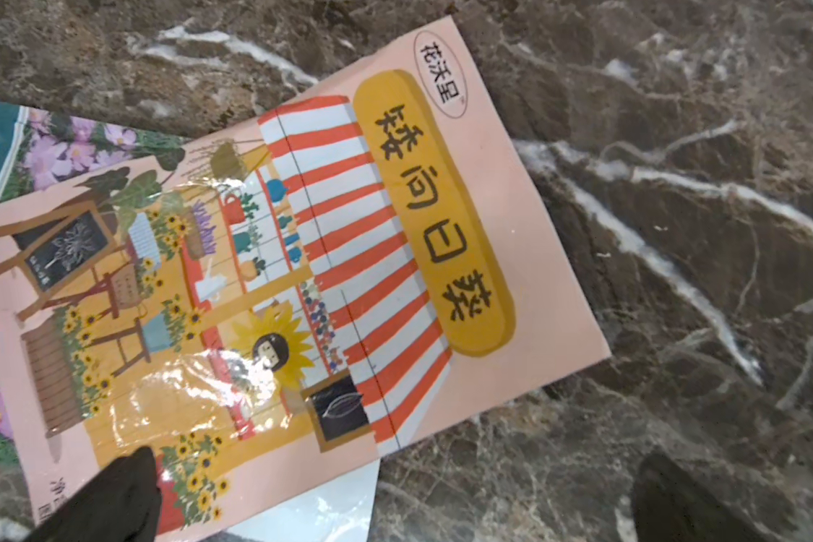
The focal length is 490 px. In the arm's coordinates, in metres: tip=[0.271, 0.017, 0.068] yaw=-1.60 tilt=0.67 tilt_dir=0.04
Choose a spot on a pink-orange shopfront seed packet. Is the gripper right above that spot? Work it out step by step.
Pink-orange shopfront seed packet: at (265, 308)
Spot straight below the gripper: (396, 429)
Offset right in the image ≈ -0.041 m
Offset up in the image ≈ 0.033 m
Image right, in the arm's axes = (cos(yaw), sin(yaw)) = (cos(-1.60), sin(-1.60)) = (-0.029, -1.000)
Image up, in the arm's axes = (-sin(yaw), cos(yaw)) = (1.000, -0.029)
Move = offset right · image right + offset up · image up = -0.041 · (-0.029, -1.000) + 0.033 · (1.000, -0.029) = (0.034, 0.040) m
Goal = tip + move = (0.271, 0.017) + (0.034, 0.040) = (0.305, 0.057) m
Length of the move = √(0.034² + 0.040²) = 0.052 m
Lined up (within 0.02 m)? 0.052 ≥ 0.02, so no
